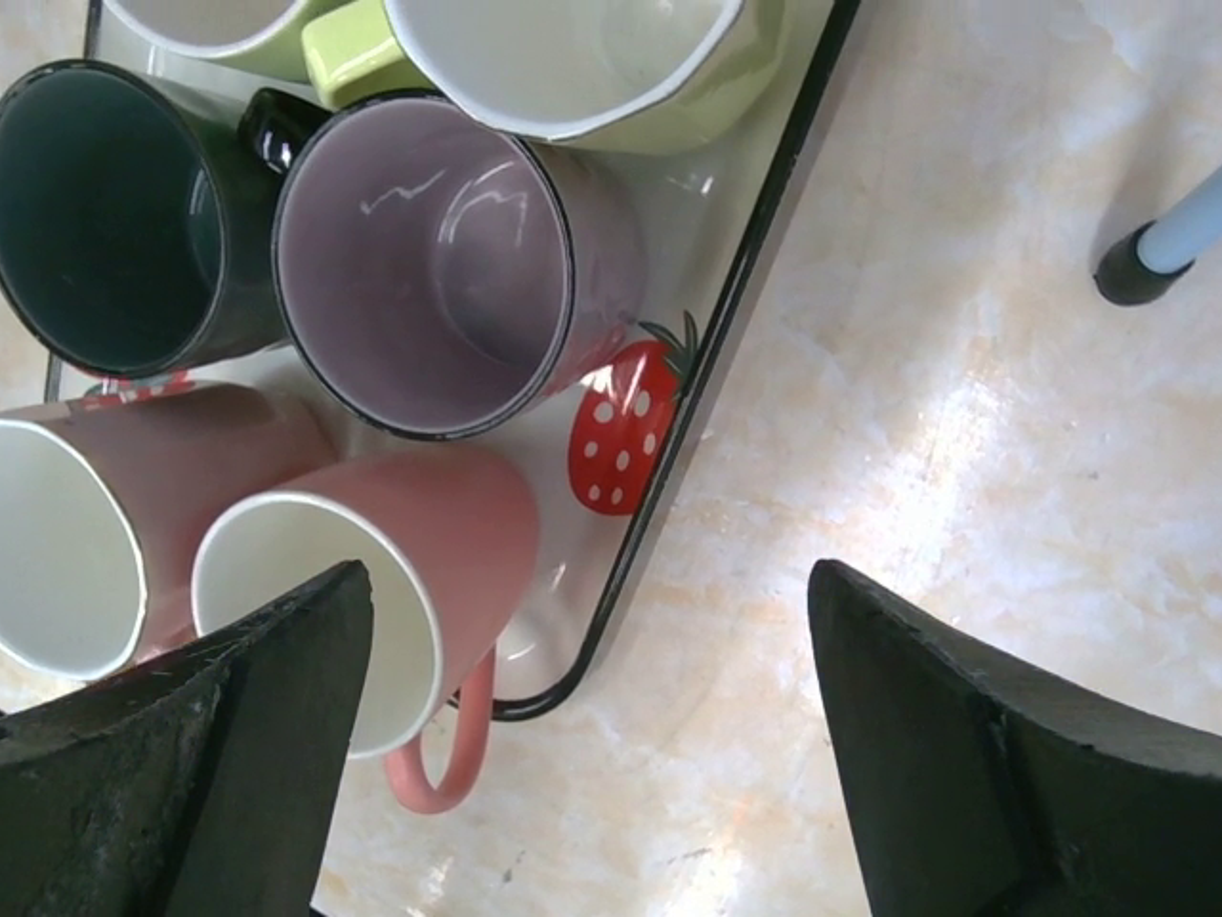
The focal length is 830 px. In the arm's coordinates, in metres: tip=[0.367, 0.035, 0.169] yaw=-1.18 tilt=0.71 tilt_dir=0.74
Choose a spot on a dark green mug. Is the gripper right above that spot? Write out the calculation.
Dark green mug: at (125, 195)
Where the gripper would land: (718, 435)
Offset right in the picture ~ -0.198 m
Offset up in the picture ~ 0.081 m
Picture right, in the arm's axes = (cos(yaw), sin(yaw)) = (cos(-1.18), sin(-1.18)) = (0.381, -0.925)
Picture up, in the arm's axes = (-sin(yaw), cos(yaw)) = (0.925, 0.381)
Move = offset right * picture right + offset up * picture up = -0.198 * (0.381, -0.925) + 0.081 * (0.925, 0.381) = (-0.001, 0.214) m
Goal = tip + move = (0.367, 0.035) + (-0.001, 0.214) = (0.366, 0.249) m
Distance to move = sqrt((-0.001)**2 + 0.214**2) = 0.214 m
Lined up (within 0.02 m)? 0.214 >= 0.02, so no
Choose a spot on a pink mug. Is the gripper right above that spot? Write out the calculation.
Pink mug: at (422, 511)
Where the gripper would land: (718, 435)
Offset right in the picture ~ -0.073 m
Offset up in the picture ~ -0.013 m
Picture right, in the arm's axes = (cos(yaw), sin(yaw)) = (cos(-1.18), sin(-1.18)) = (0.381, -0.925)
Picture up, in the arm's axes = (-sin(yaw), cos(yaw)) = (0.925, 0.381)
Move = offset right * picture right + offset up * picture up = -0.073 * (0.381, -0.925) + (-0.013) * (0.925, 0.381) = (-0.040, 0.063) m
Goal = tip + move = (0.367, 0.035) + (-0.040, 0.063) = (0.327, 0.098) m
Distance to move = sqrt((-0.040)**2 + 0.063**2) = 0.075 m
Lined up (within 0.02 m)? 0.075 >= 0.02, so no
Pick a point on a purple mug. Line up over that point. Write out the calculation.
Purple mug: at (457, 237)
Where the gripper would land: (718, 435)
Offset right in the picture ~ -0.092 m
Offset up in the picture ~ 0.067 m
Picture right, in the arm's axes = (cos(yaw), sin(yaw)) = (cos(-1.18), sin(-1.18)) = (0.381, -0.925)
Picture up, in the arm's axes = (-sin(yaw), cos(yaw)) = (0.925, 0.381)
Move = offset right * picture right + offset up * picture up = -0.092 * (0.381, -0.925) + 0.067 * (0.925, 0.381) = (0.027, 0.111) m
Goal = tip + move = (0.367, 0.035) + (0.027, 0.111) = (0.394, 0.146) m
Distance to move = sqrt(0.027**2 + 0.111**2) = 0.114 m
Lined up before the move (within 0.02 m)? 0.114 >= 0.02, so no
